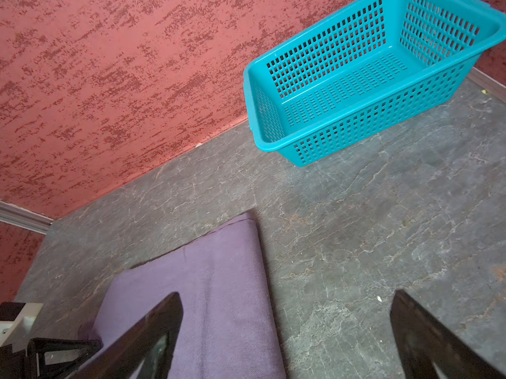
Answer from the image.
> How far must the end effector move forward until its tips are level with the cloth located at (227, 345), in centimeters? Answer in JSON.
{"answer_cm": 11.0}
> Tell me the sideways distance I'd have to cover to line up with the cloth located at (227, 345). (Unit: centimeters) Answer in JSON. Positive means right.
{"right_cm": -8.0}
